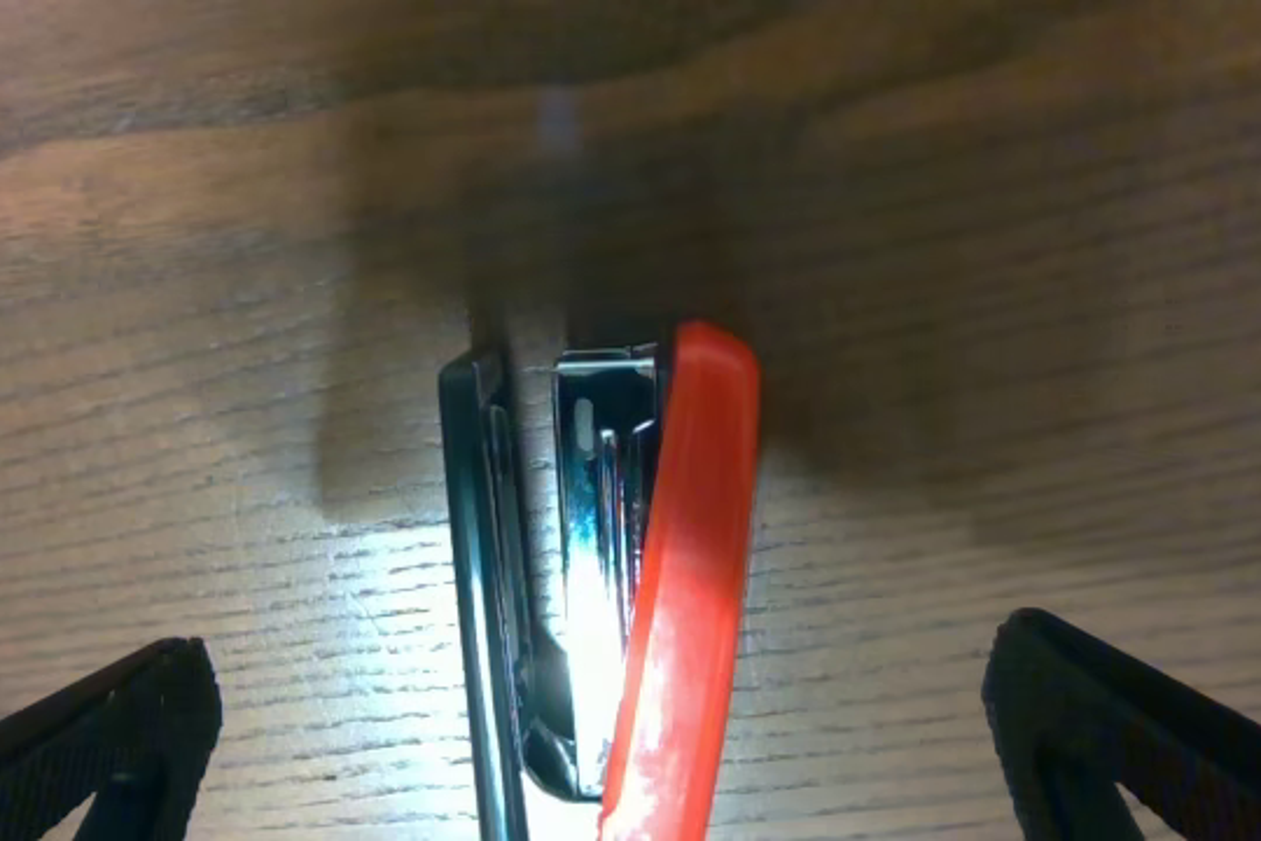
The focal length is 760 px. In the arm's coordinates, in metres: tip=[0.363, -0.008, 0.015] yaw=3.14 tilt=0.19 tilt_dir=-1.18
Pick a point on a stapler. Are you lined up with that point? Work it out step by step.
Stapler: pixel (596, 702)
Going straight down, the gripper lands at: (582, 640)
Gap right in the image ≈ 0.002 m
Gap up in the image ≈ -0.010 m
Image right, in the arm's axes = (cos(yaw), sin(yaw)) = (cos(3.14), sin(3.14)) = (-1.000, 0.002)
Image up, in the arm's axes = (-sin(yaw), cos(yaw)) = (-0.002, -1.000)
Move = gap right · image right + gap up · image up = 0.002 · (-1.000, 0.002) + (-0.010) · (-0.002, -1.000) = (-0.002, 0.010) m
Target = tip + move = (0.363, -0.008) + (-0.002, 0.010) = (0.361, 0.002) m
Distance to move = √((-0.002)² + 0.010²) = 0.010 m
Lined up (within 0.02 m)? 0.010 < 0.02, so yes
